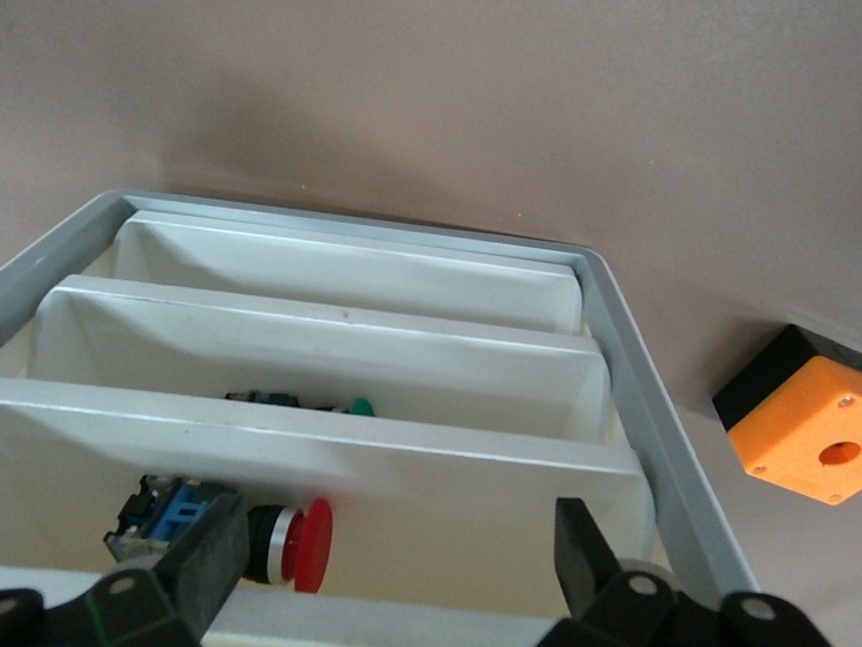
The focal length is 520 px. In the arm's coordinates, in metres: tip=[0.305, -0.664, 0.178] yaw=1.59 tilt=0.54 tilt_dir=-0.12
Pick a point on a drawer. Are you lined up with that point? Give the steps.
Drawer: pixel (336, 445)
Going straight down, the gripper lands at: (402, 526)
Error right in the image ≈ -0.028 m
Error up in the image ≈ 0.004 m
Image right, in the arm's axes = (cos(yaw), sin(yaw)) = (cos(1.59), sin(1.59)) = (-0.019, 1.000)
Image up, in the arm's axes = (-sin(yaw), cos(yaw)) = (-1.000, -0.019)
Move = error right * image right + error up * image up = -0.028 * (-0.019, 1.000) + 0.004 * (-1.000, -0.019) = (-0.003, -0.028) m
New position = tip + move = (0.305, -0.664) + (-0.003, -0.028) = (0.302, -0.692) m
Length of the move = sqrt((-0.003)^2 + (-0.028)^2) = 0.028 m
Lined up (within 0.02 m)? 0.028 >= 0.02, so no
